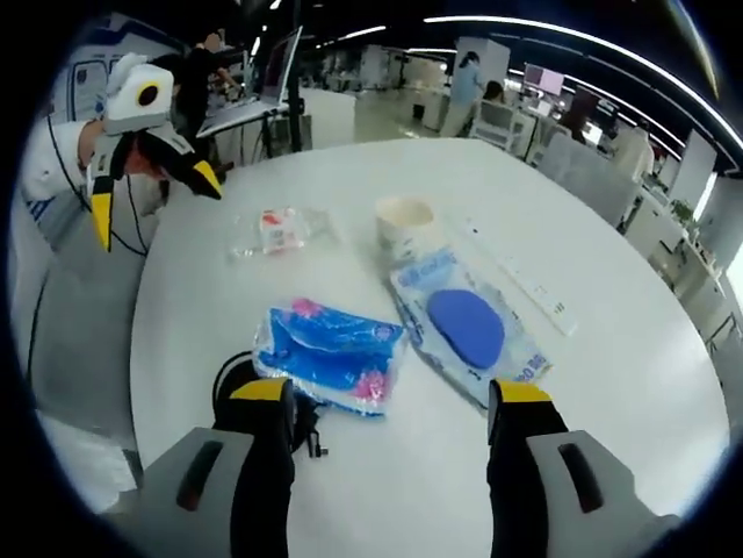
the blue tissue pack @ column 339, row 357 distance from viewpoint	8.4 inches
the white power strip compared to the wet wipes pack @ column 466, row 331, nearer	the wet wipes pack
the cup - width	2.8 inches
